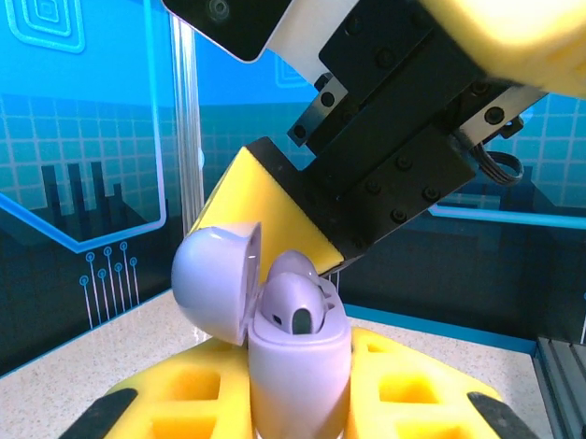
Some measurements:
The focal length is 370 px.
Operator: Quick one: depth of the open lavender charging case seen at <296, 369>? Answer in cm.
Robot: 6.7 cm
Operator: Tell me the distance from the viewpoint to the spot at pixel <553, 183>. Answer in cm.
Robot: 56.9 cm
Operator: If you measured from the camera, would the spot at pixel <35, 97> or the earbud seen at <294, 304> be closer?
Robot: the earbud seen at <294, 304>
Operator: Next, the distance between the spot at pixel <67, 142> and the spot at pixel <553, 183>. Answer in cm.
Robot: 79.8 cm
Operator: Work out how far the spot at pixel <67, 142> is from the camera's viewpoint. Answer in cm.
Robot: 60.9 cm
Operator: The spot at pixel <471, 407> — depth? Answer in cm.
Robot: 6.1 cm
